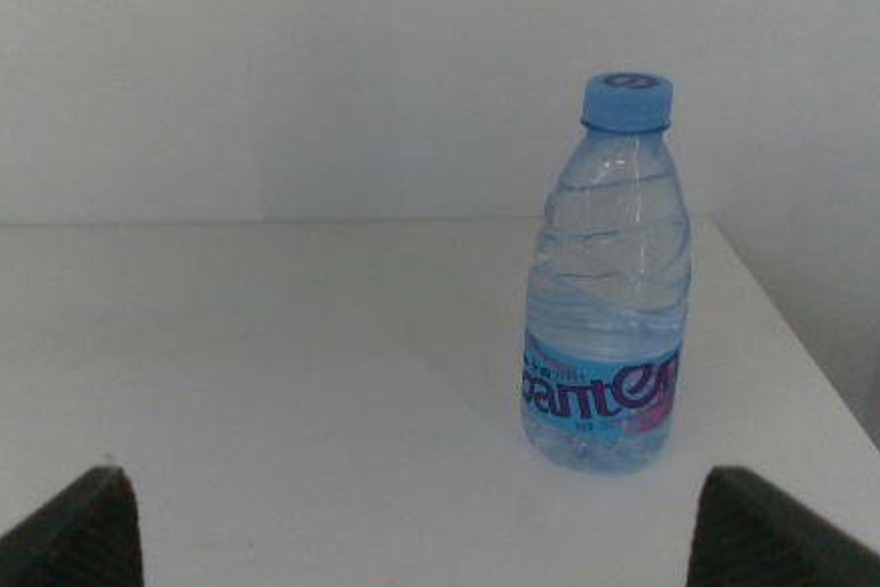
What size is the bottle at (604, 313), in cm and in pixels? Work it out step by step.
Real size ~ 16.7 cm
Endpoints: (590, 471), (628, 73)
Size in the image = sqrt((628 - 590)**2 + (471 - 73)**2) = 400 px
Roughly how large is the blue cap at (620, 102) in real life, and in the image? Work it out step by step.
Real size ~ 3.1 cm
Endpoints: (583, 102), (670, 102)
Size in the image = 670 - 583 = 87 px
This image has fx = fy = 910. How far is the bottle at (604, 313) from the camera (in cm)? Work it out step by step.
Depth = focal length * real size / size in the image = 910 * 16.7 / 400 = 38.0 cm
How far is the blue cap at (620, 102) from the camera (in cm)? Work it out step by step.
Depth = focal length * real size / size in the image = 910 * 3.1 / 87 = 32.4 cm
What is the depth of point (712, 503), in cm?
11.0
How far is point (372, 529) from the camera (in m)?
0.369
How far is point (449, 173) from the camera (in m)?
0.624
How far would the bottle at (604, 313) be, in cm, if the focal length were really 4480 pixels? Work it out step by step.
Depth = focal length * real size / size in the image = 4480 * 16.7 / 400 = 187.0 cm
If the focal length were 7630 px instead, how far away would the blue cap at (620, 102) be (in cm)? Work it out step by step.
Depth = focal length * real size / size in the image = 7630 * 3.1 / 87 = 271.9 cm
